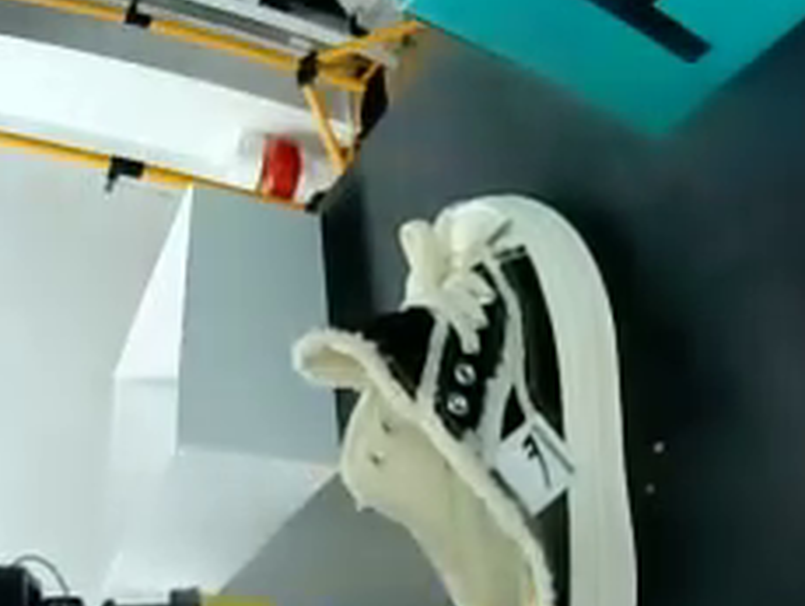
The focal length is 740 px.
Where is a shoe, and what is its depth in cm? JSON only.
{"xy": [481, 436], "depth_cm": 32.2}
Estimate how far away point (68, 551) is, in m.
1.584
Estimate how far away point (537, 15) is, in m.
0.272
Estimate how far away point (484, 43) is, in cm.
28.6
